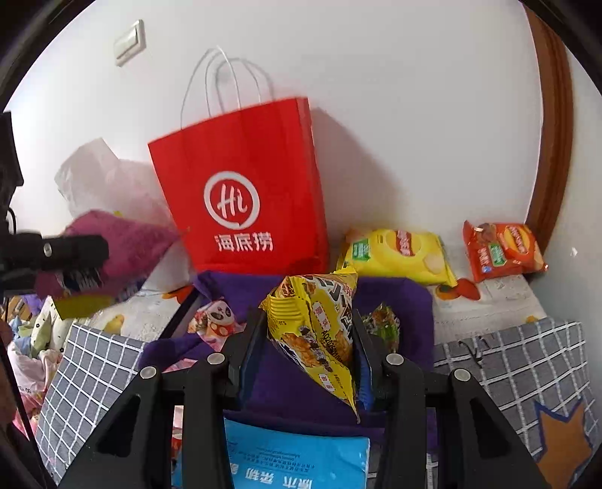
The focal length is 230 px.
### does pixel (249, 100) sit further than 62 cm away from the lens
no

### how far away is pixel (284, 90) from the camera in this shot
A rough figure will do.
Estimated at 28 cm.

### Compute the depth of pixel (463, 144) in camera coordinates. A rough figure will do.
Roughly 29 cm.

